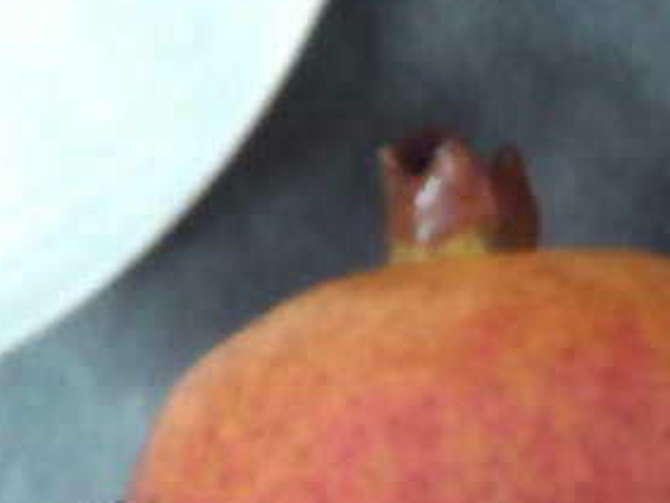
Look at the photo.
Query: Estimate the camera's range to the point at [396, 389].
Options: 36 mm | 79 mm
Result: 79 mm
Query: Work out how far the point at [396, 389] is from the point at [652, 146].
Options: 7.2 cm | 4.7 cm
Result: 7.2 cm
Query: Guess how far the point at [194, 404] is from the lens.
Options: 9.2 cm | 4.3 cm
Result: 9.2 cm
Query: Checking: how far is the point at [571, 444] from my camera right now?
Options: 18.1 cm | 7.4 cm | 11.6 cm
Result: 7.4 cm
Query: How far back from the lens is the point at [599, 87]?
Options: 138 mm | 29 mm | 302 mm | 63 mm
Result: 138 mm
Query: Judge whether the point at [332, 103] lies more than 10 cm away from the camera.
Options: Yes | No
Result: Yes
